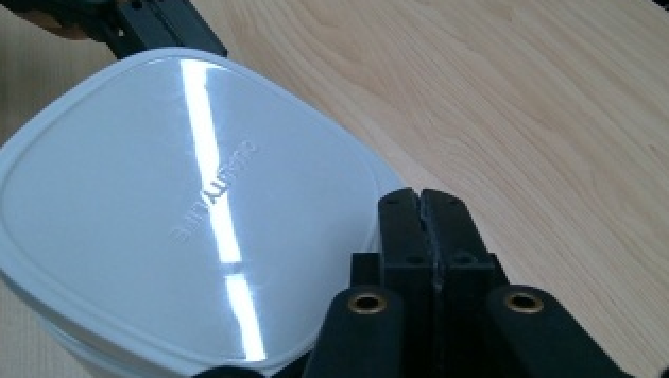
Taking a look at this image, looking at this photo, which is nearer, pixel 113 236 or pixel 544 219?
pixel 113 236

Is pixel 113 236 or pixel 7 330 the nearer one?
pixel 113 236

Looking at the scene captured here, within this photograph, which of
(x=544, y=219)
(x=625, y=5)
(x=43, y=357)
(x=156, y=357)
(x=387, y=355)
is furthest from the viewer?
(x=625, y=5)

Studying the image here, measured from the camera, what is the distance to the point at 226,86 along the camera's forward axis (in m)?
0.129

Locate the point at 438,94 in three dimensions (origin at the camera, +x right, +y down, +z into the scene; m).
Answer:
(0.078, -0.070, 0.339)

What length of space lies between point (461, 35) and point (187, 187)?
13.69 inches

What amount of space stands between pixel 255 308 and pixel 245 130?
49 mm

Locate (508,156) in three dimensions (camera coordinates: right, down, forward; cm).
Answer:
(11.6, -2.2, 29.9)

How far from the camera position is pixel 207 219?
0.337 ft

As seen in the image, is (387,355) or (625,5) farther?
(625,5)

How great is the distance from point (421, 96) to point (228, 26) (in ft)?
0.555

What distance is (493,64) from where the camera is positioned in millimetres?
366

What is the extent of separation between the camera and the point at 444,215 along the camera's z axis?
97 mm

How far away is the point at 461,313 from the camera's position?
0.077 metres

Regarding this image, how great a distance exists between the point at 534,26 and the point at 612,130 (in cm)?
14.0

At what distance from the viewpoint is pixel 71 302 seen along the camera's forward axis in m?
0.088

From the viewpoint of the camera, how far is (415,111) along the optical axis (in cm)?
32.5

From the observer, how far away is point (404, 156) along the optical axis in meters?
0.296

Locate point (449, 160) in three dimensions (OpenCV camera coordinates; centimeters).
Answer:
(7.5, -1.9, 29.5)

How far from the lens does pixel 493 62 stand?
0.368 m

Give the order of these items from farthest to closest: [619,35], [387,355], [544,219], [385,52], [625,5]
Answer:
[625,5] → [619,35] → [385,52] → [544,219] → [387,355]

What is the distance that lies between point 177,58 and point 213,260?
5.9 centimetres

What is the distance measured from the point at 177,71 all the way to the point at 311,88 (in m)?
0.219
